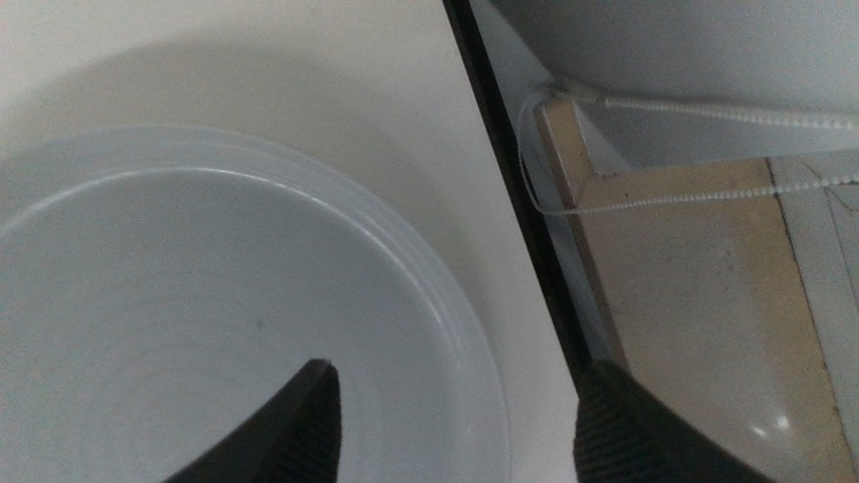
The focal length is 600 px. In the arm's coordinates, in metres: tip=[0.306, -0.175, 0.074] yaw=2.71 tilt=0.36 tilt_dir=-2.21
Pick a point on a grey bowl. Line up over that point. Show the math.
Grey bowl: pixel (201, 322)
Where the gripper would land: (432, 351)
Gap right in the image ≈ -0.068 m
Gap up in the image ≈ 0.009 m
Image right, in the arm's axes = (cos(yaw), sin(yaw)) = (cos(2.71), sin(2.71)) = (-0.908, 0.418)
Image up, in the arm's axes = (-sin(yaw), cos(yaw)) = (-0.418, -0.908)
Move = gap right · image right + gap up · image up = -0.068 · (-0.908, 0.418) + 0.009 · (-0.418, -0.908) = (0.058, -0.037) m
Goal = tip + move = (0.306, -0.175) + (0.058, -0.037) = (0.364, -0.212) m
Distance to move = √(0.058² + (-0.037)²) = 0.069 m
Lined up already (within 0.02 m)? 0.069 ≥ 0.02, so no
